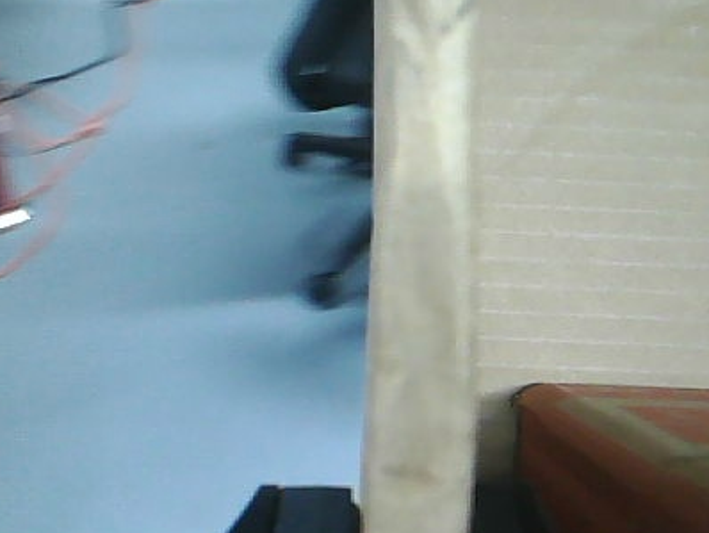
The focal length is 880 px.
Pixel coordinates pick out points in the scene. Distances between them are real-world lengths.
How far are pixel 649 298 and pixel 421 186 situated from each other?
0.197 meters

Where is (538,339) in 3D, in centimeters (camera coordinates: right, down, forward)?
(5.4, 2.1, 25.4)

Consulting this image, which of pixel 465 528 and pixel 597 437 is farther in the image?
pixel 597 437

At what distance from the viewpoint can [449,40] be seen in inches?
3.20

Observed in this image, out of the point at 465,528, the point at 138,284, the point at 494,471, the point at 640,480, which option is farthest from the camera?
the point at 138,284

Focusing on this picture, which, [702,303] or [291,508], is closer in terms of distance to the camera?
[291,508]

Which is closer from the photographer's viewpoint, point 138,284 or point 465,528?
point 465,528

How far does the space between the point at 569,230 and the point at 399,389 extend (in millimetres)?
189

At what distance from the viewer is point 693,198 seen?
10.42 inches

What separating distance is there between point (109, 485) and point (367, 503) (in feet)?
3.793

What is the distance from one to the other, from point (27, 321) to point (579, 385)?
948mm

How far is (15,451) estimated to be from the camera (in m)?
1.151

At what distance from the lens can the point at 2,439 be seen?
108.6cm

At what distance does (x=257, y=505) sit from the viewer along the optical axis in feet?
0.331

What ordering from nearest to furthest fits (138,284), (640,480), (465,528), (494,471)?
1. (465,528)
2. (640,480)
3. (494,471)
4. (138,284)

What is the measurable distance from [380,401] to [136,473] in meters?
1.152

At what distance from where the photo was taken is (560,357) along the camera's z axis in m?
0.249

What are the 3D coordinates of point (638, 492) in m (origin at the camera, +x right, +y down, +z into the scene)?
(0.050, 0.040, 0.153)

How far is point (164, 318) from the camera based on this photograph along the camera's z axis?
4.068 feet

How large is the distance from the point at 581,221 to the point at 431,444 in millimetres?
191

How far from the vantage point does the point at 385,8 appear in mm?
84

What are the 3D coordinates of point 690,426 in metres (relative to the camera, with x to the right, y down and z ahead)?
(0.066, 0.032, 0.172)

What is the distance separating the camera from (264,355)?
1.246 m
